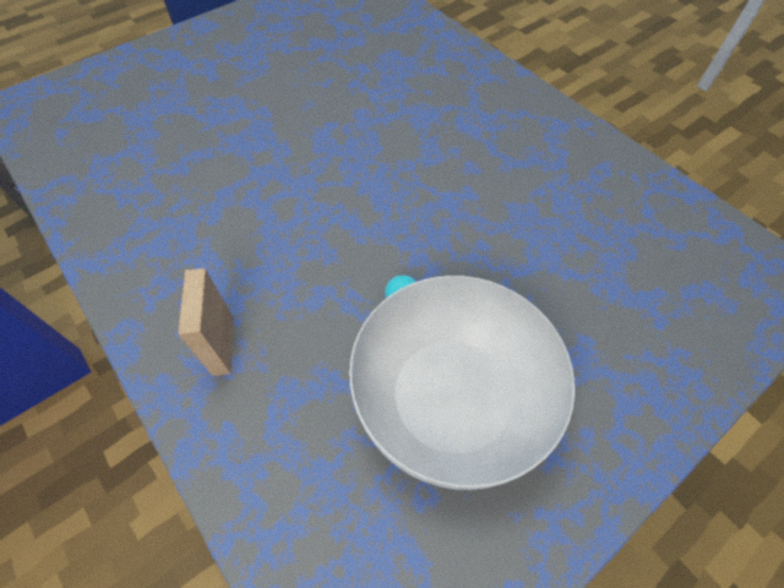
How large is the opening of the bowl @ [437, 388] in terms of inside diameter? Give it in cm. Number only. 20.4
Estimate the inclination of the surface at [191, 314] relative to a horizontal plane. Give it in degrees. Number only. 0
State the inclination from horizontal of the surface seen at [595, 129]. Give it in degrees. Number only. 0
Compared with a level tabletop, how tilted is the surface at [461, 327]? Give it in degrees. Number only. 36
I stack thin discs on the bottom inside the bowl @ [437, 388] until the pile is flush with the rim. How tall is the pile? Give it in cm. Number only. 6.8
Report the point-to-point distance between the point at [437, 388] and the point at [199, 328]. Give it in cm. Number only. 24.4
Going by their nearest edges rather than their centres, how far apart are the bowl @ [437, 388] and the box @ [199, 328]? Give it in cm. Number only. 13.6
